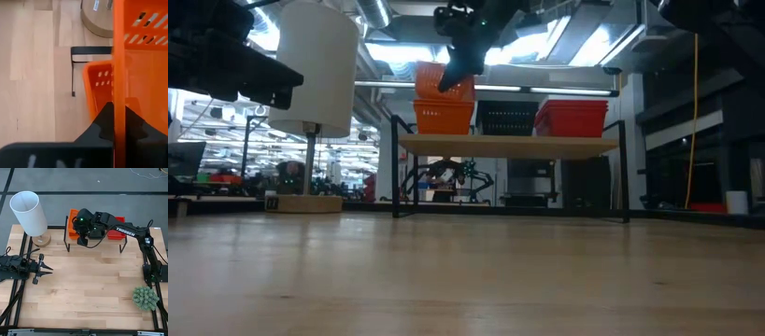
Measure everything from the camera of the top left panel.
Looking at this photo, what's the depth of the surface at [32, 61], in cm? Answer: The depth is 35.0cm.
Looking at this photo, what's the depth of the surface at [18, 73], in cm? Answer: The depth is 33.8cm.
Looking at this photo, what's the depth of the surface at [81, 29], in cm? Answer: The depth is 38.9cm.
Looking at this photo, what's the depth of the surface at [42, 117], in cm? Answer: The depth is 30.6cm.
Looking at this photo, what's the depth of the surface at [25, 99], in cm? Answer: The depth is 31.8cm.
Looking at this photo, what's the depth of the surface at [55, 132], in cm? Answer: The depth is 29.6cm.
